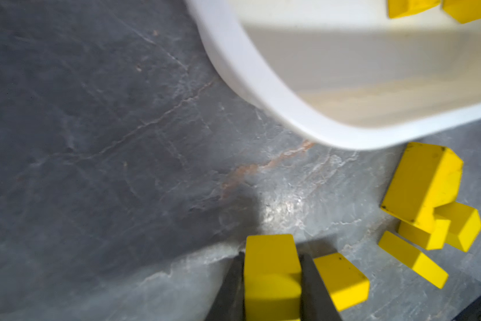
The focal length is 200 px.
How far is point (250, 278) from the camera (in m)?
0.075
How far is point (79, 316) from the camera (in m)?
0.092
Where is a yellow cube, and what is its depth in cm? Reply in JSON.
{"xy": [347, 283], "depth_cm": 12.3}
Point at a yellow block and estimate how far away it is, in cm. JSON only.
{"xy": [397, 247], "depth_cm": 16.0}
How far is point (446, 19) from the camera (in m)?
0.150
